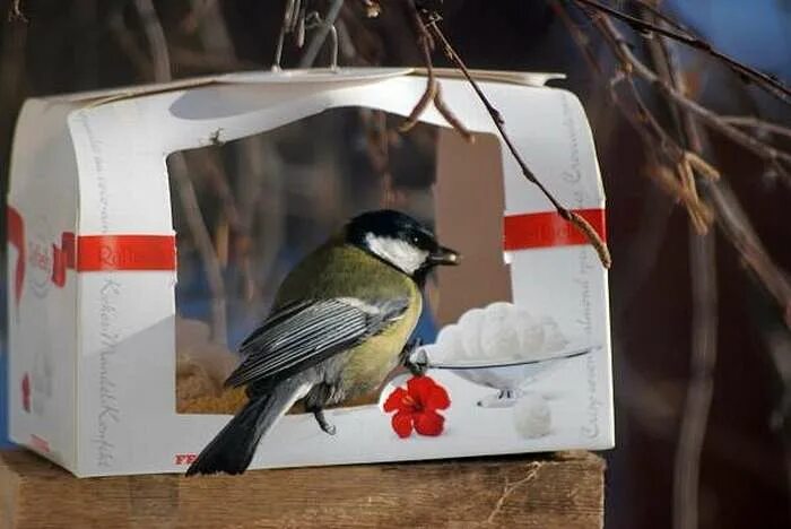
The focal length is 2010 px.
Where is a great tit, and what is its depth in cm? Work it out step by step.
Position in the image: (329, 330)
Endpoints: (189, 475), (422, 226)
Apparent span = sqrt((422 - 189)^2 + (475 - 226)^2) = 341 px
True span ≈ 12.5 cm
Distance from the camera = focal length * true span / apparent span = 2010 * 12.5 / 341 = 73.7 cm
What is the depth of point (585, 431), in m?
0.750
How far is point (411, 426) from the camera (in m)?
0.738
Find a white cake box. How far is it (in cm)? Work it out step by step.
Position in the image: (135, 309)
Endpoints: (8, 268), (605, 277)
Apparent span = sqrt((605 - 8)^2 + (277 - 268)^2) = 597 px
True span ≈ 22.0 cm
Distance from the camera = focal length * true span / apparent span = 2010 * 22.0 / 597 = 74.1 cm
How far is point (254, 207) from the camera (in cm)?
76.4
